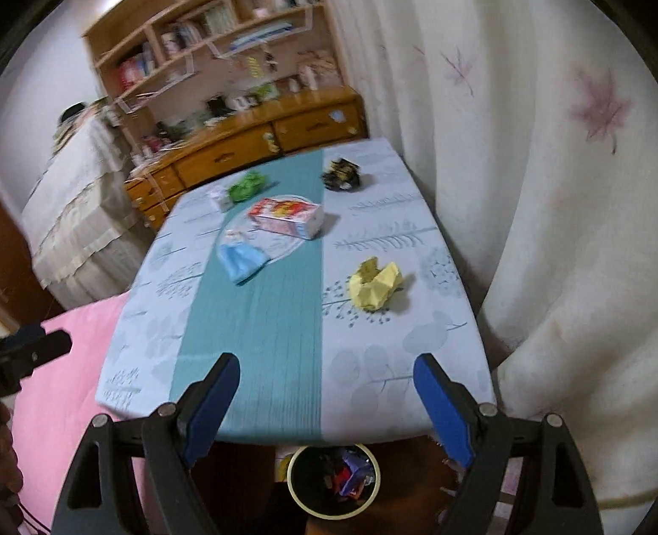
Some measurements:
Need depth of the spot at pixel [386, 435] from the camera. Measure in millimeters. I'd estimate 217 millimeters.
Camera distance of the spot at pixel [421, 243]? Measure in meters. The spot at pixel [421, 243] sits about 0.359 meters away.
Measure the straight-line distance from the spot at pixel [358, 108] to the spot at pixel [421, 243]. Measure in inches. About 29.8 inches apart.
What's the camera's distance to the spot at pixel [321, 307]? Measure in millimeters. 329 millimeters, roughly.
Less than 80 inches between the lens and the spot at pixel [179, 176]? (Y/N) Y
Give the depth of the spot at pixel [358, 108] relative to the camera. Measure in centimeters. 85.3 centimeters or so.
